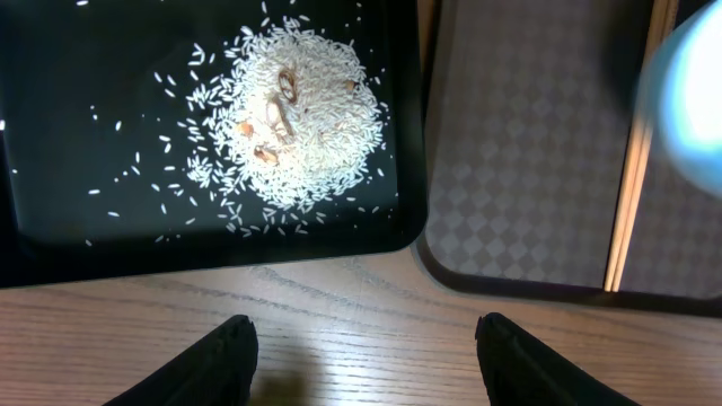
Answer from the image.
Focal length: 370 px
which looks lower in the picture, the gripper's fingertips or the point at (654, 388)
the point at (654, 388)
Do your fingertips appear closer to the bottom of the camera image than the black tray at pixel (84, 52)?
yes
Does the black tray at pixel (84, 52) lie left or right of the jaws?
left
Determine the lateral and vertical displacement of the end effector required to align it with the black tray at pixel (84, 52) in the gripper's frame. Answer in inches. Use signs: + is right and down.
(-7.0, -2.3)
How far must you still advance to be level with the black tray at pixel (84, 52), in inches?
7.1
